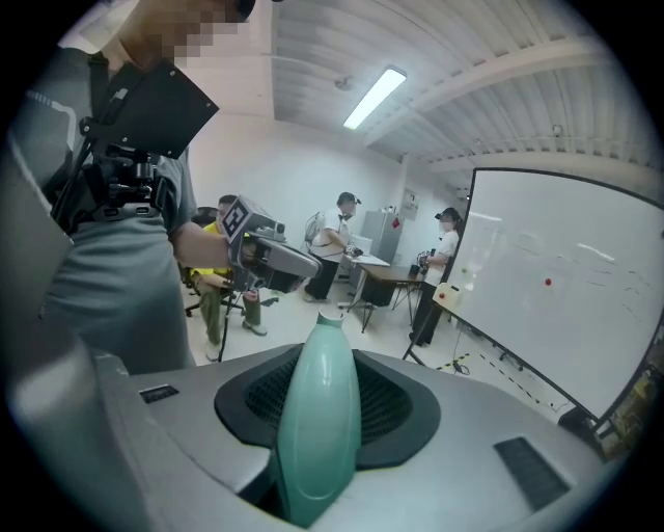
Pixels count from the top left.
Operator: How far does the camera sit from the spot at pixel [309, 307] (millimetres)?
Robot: Depth: 2693 millimetres.
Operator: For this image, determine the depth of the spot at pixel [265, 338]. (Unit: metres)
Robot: 1.780 metres, roughly.
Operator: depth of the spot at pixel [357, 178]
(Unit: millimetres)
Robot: The spot at pixel [357, 178] sits about 3516 millimetres away.
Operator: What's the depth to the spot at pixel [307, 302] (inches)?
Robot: It's about 110.3 inches away.
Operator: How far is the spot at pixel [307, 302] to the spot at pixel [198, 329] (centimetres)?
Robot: Looks like 176.7 centimetres.
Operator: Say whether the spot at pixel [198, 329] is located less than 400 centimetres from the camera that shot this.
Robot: yep
